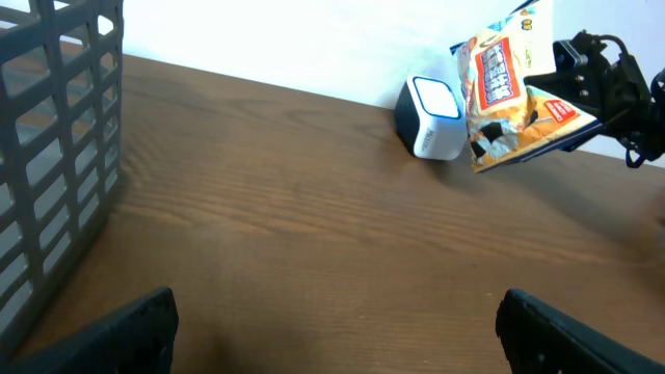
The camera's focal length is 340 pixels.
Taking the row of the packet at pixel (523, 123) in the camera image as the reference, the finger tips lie below it.
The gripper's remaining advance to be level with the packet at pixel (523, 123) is 28.8 centimeters.
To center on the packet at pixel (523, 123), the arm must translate right.
